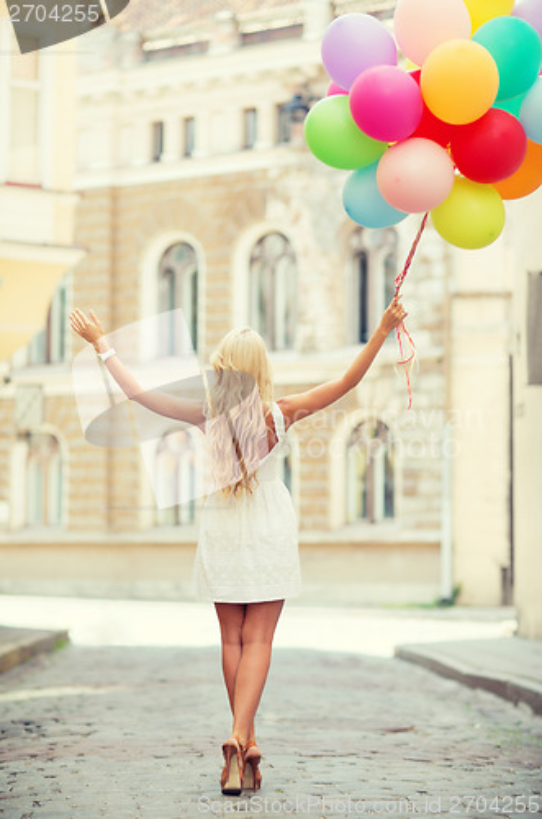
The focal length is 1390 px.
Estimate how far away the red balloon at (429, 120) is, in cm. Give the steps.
Opposite edges: (410, 71), (447, 149)
Physical span ≈ 39.1 cm
Apparent span = sqrt((447 - 410)^2 + (149 - 71)^2) = 86 px
Depth = focal length * physical span / apparent span = 1390 * 39.1 / 86 = 632.0 cm
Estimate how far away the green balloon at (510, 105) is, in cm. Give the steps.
Opposite edges: (493, 106), (521, 106)
Physical span ≈ 12.9 cm
Apparent span = 521 - 493 = 28 px
Depth = focal length * physical span / apparent span = 1390 * 12.9 / 28 = 640.4 cm
